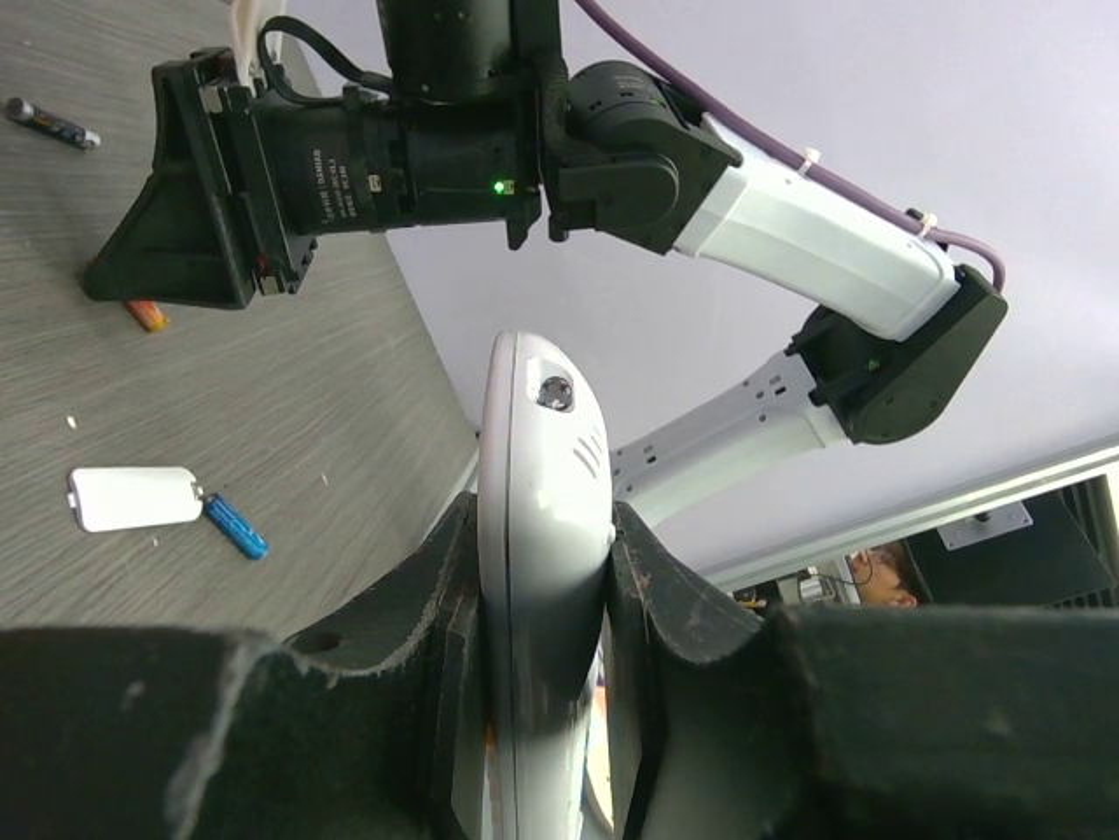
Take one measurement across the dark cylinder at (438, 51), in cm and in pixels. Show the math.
Real size ~ 4.9 cm
Endpoints: (387, 51), (513, 51)
Apparent size = 513 - 387 = 126 px
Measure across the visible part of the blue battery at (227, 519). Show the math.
Real size ~ 4.3 cm
Endpoints: (206, 498), (263, 555)
Apparent size = sqrt((263 - 206)**2 + (555 - 498)**2) = 81 px
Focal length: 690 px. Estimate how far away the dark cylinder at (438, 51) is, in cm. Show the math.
Depth = focal length * real size / apparent size = 690 * 4.9 / 126 = 26.8 cm
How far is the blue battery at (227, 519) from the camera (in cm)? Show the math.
Depth = focal length * real size / apparent size = 690 * 4.3 / 81 = 36.6 cm
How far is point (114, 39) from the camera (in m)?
0.41
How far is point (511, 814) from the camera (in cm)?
10.9
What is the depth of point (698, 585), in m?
0.09
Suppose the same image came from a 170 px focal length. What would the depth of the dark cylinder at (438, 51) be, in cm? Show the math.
Depth = focal length * real size / apparent size = 170 * 4.9 / 126 = 6.6 cm
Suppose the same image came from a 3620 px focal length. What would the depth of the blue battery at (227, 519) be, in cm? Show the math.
Depth = focal length * real size / apparent size = 3620 * 4.3 / 81 = 192.2 cm
